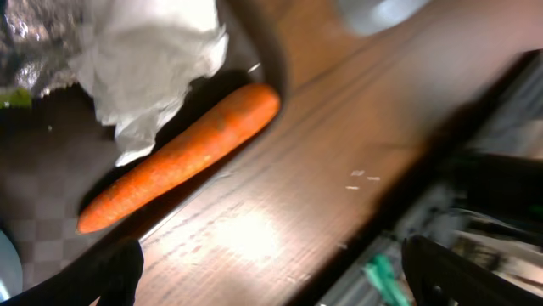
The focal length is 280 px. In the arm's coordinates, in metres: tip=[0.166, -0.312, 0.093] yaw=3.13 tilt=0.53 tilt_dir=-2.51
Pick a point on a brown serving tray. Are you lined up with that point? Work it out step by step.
Brown serving tray: at (59, 154)
Going straight down, the gripper lands at: (211, 186)
Offset right in the image ≈ -0.080 m
Offset up in the image ≈ 0.024 m
Image right, in the arm's axes = (cos(yaw), sin(yaw)) = (cos(3.13), sin(3.13)) = (-1.000, 0.012)
Image up, in the arm's axes = (-sin(yaw), cos(yaw)) = (-0.012, -1.000)
Move = offset right × image right + offset up × image up = -0.080 × (-1.000, 0.012) + 0.024 × (-0.012, -1.000) = (0.080, -0.025) m
Target = tip + move = (0.166, -0.312) + (0.080, -0.025) = (0.246, -0.337) m
Distance to move = √(0.080² + (-0.025)²) = 0.084 m
Lined up (within 0.02 m)? 0.084 ≥ 0.02, so no
